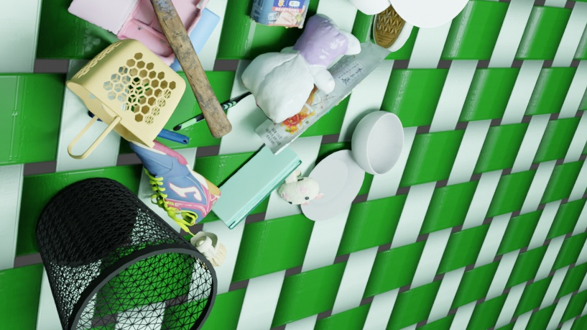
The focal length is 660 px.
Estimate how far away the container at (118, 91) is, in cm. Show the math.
Edges: (69, 155), (184, 81)
True span ≈ 18.9 cm
Apparent span = sqrt((184 - 69)^2 + (155 - 81)^2) = 137 px
Distance from the camera = focal length * true span / apparent span = 660 * 18.9 / 137 = 91.1 cm
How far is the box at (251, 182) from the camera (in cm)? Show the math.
Edges: (217, 216), (290, 147)
True span ≈ 19.1 cm
Apparent span = sqrt((290 - 217)^2 + (216 - 147)^2) = 100 px
Distance from the camera = focal length * true span / apparent span = 660 * 19.1 / 100 = 126.1 cm
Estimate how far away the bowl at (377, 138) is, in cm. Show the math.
Edges: (377, 110), (377, 174)
True span ≈ 13.6 cm
Apparent span = 174 - 110 = 64 px
Distance from the camera = focal length * true span / apparent span = 660 * 13.6 / 64 = 140.2 cm
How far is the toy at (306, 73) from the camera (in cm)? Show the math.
Edges: (255, 102), (350, 33)
True span ≈ 20.3 cm
Apparent span = sqrt((350 - 255)^2 + (102 - 33)^2) = 117 px
Distance from the camera = focal length * true span / apparent span = 660 * 20.3 / 117 = 114.5 cm
